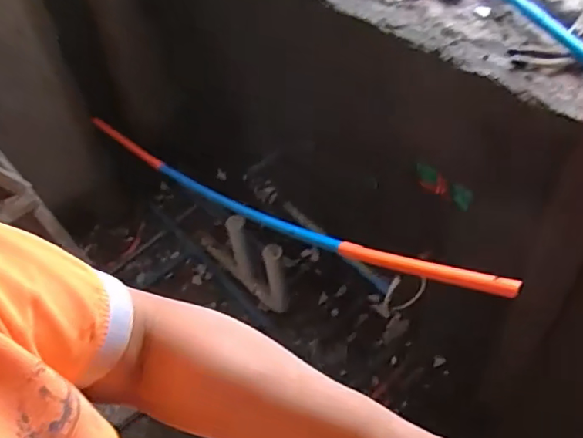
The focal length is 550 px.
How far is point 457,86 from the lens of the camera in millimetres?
928

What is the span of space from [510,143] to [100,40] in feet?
3.90

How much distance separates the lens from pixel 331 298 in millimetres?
1641

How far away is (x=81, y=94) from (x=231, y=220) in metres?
0.65

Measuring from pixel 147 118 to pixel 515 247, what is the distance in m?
1.18

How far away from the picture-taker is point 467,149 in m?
1.02

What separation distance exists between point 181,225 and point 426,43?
1111 millimetres

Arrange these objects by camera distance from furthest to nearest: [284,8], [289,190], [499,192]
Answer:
[289,190] > [284,8] > [499,192]

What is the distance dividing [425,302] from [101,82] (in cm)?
117.1

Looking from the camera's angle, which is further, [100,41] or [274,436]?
[100,41]

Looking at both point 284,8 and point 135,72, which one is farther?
point 135,72

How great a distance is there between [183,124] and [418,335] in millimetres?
922

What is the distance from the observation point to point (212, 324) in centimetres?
39.1

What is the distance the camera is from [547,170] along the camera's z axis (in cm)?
91.2

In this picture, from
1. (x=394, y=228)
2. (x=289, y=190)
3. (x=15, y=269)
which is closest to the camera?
(x=15, y=269)

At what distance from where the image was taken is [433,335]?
1.41 metres

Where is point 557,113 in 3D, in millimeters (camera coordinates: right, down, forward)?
(397, -157, 819)

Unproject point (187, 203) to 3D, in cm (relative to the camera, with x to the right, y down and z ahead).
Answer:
(-34.5, -5.0, 181.5)

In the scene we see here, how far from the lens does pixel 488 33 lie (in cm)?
92.4

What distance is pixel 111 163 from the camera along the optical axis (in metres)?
1.79

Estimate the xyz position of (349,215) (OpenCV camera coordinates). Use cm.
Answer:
(14.3, -0.9, 134.6)

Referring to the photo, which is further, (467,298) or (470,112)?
(467,298)

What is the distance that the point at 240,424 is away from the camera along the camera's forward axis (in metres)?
0.38
